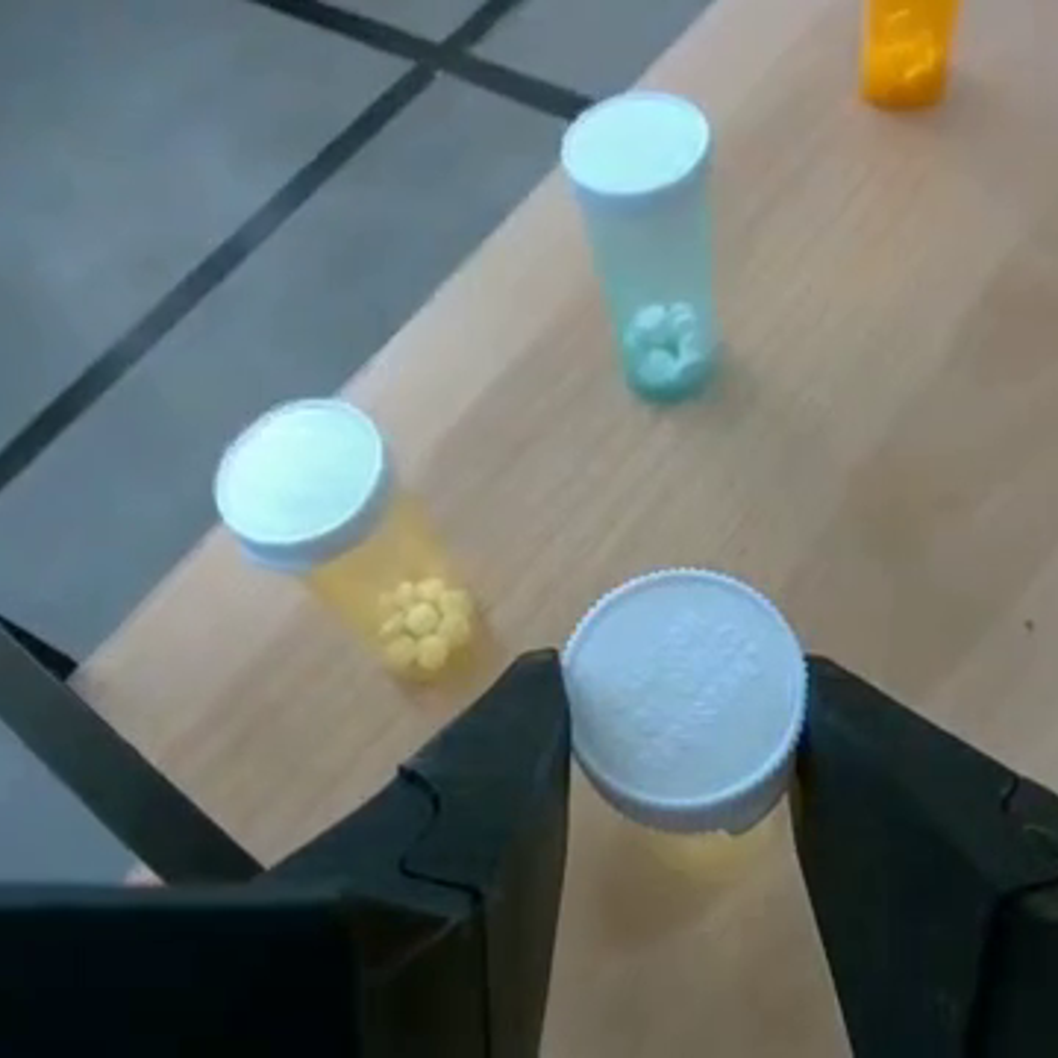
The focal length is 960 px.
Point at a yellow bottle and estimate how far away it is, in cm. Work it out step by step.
Location: (903, 74)
Edges: (862, 54), (947, 54)
Apparent size = 947 - 862 = 85 px
Physical size: about 2.1 cm
Depth = focal length * physical size / apparent size = 960 * 2.1 / 85 = 23.7 cm
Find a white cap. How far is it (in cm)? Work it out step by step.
Location: (680, 659)
Edges: (684, 571), (684, 830)
Apparent size = 830 - 571 = 259 px
Physical size: about 2.7 cm
Depth = focal length * physical size / apparent size = 960 * 2.7 / 259 = 10.0 cm
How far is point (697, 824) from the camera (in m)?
0.096
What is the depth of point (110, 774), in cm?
15.8
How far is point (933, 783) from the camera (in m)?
0.074
